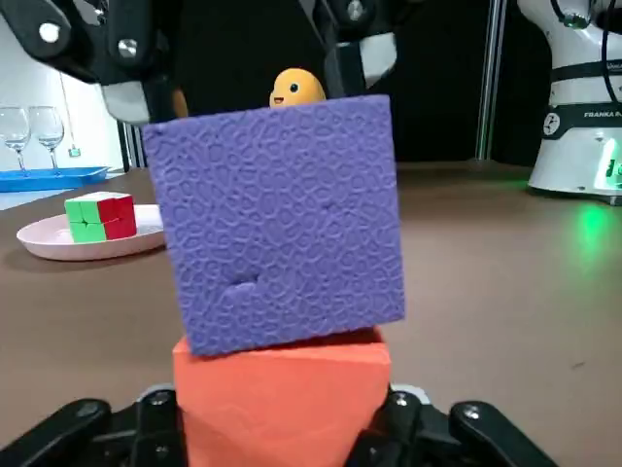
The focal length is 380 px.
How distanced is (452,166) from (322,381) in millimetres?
1135

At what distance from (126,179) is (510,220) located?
0.94 metres

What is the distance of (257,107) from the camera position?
1.21 metres

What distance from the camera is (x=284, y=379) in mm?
100

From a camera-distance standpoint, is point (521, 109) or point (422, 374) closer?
point (422, 374)

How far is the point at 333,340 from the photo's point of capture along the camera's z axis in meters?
0.11

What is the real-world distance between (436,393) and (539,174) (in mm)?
616

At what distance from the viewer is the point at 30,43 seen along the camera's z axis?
0.12 metres

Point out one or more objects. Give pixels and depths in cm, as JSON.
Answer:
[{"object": "purple block", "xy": [278, 218], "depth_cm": 8.9}, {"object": "orange block", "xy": [282, 400], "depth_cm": 10.2}]

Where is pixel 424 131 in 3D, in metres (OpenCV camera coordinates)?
(0.375, -0.360, 1.265)

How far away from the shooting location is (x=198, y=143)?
0.08m

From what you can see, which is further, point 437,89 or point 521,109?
point 437,89

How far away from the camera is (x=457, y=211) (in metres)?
0.56

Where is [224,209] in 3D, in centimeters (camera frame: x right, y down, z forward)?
(-2.0, -0.7, 8.7)

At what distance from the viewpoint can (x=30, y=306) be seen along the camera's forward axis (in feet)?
0.92

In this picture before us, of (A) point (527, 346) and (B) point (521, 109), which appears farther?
(B) point (521, 109)

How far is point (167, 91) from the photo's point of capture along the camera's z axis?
0.463ft

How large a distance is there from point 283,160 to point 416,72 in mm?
1275
